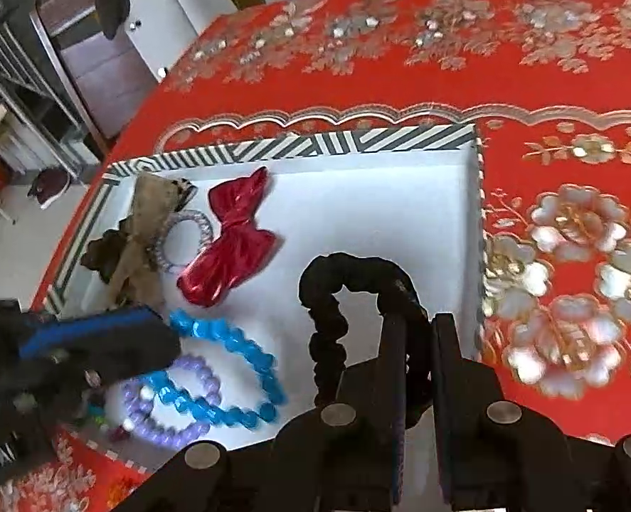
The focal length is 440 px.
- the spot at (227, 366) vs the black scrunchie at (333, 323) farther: The spot at (227, 366)
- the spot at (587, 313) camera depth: 7.7 inches
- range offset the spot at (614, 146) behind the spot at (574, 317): 1.5 inches
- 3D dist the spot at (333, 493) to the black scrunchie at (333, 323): 3.2 inches
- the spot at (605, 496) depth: 2.3 inches
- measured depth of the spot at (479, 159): 8.9 inches
